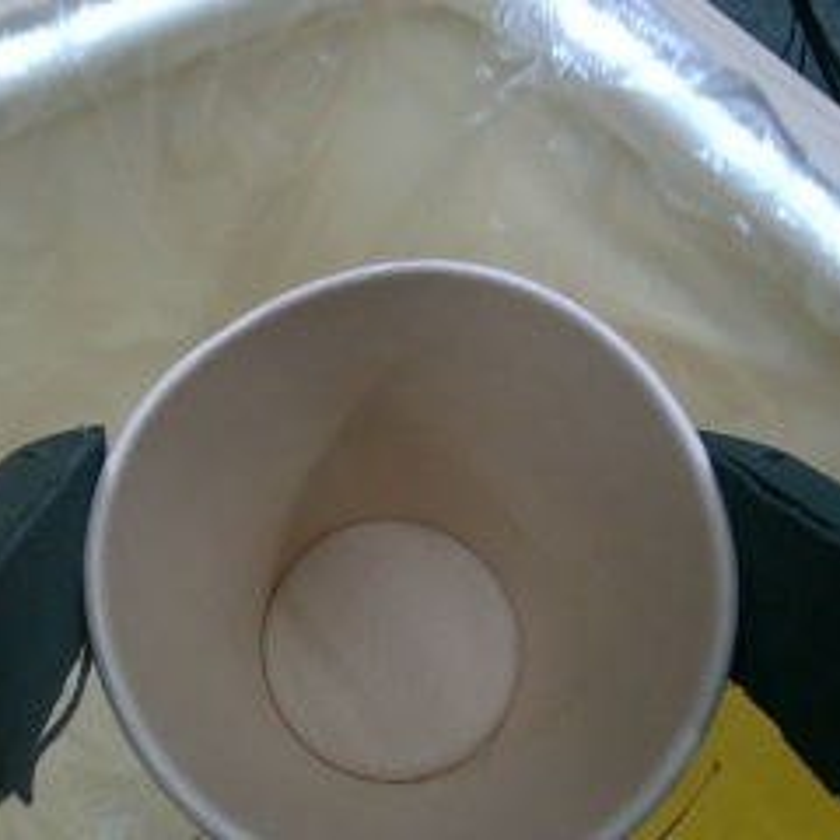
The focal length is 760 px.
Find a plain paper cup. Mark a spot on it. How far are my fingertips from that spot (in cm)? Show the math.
Where the fingertips would meet: pixel (380, 463), depth ≈ 11.2 cm
Plain paper cup: pixel (411, 561), depth ≈ 15.1 cm
Ahead = object depth - fingertip depth = 15.1 - 11.2 = 3.9 cm
Right of the fingertips ≈ 0.9 cm
Down from the fingertips ≈ 2.2 cm
Total distance = √(ahead² + right² + down²) = √(3.9² + 0.9² + 2.2²) = 4.6 cm
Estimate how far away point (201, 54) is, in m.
0.12
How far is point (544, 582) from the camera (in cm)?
12.4
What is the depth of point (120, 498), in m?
0.09
